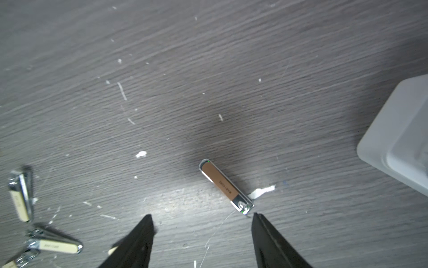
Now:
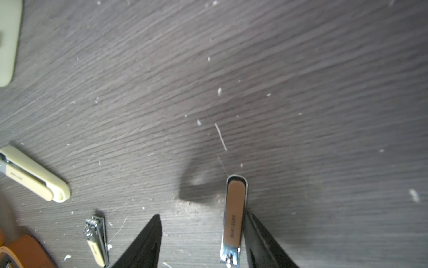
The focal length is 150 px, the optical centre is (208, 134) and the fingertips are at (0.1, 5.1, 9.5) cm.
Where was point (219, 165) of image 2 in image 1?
[122, 111]
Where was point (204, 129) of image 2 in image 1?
[111, 86]
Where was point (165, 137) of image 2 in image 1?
[85, 93]
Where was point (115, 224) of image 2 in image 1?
[42, 175]
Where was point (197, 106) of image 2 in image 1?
[106, 71]
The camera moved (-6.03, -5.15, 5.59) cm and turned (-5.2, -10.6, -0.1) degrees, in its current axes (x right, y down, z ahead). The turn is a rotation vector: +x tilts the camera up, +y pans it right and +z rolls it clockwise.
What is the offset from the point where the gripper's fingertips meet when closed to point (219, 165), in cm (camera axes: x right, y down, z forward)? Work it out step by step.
Match in image 1: (122, 111)
Lens distortion: small
Corrected for the turn = (122, 111) rotated by (5.2, 10.6, 0.1) degrees = (155, 99)
Shift in y = 99 − 165 = -66 px
Pixels from centre = 99 − 134 = -35 px
Depth = (focal length × move down − pixels from centre × move ahead) ÷ shift = (150 × (-5.15) − (-35) × 5.59) ÷ (-66) = (-772.5 − (-195.65)) ÷ (-66) = -576.85 ÷ (-66) = 8.7 cm
Right of the camera = (x − centre x) × depth ÷ focal length = (219 − 208) × 8.7 ÷ 150 = 0.6 cm
Down from the camera = (y − centre y) × depth ÷ focal length = (165 − 134) × 8.7 ÷ 150 = 1.8 cm
From the fingertips = (right, down, depth) − fingertips = (0.6, 1.8, 8.7) − (0.1, 5.1, 9.5) = (0.5, -3.3, -0.8) cm
Would the fingertips close on that exact spot? no
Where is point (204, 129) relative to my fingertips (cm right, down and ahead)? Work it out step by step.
Match in image 1: (111, 86)
Lens distortion: small
Corrected for the turn = (111, 86) rotated by (5.2, 10.6, 0.1) degrees = (144, 76)
Shift in x = 144 − 204 = -60 px
Pixels from centre = 144 − 208 = -64 px
Depth = (focal length × move right − pixels from centre × move ahead) ÷ shift = (150 × (-6.03) − (-64) × 5.59) ÷ (-60) = (-904.5 − (-357.76)) ÷ (-60) = -546.74 ÷ (-60) = 9.1 cm
Right of the camera = (x − centre x) × depth ÷ focal length = (204 − 208) × 9.1 ÷ 150 = -0.2 cm
Down from the camera = (y − centre y) × depth ÷ focal length = (129 − 134) × 9.1 ÷ 150 = -0.3 cm
From the fingertips = (right, down, depth) − fingertips = (-0.2, -0.3, 9.1) − (0.1, 5.1, 9.5) = (-0.3, -5.4, -0.4) cm
Would the fingertips close on that exact spot? no
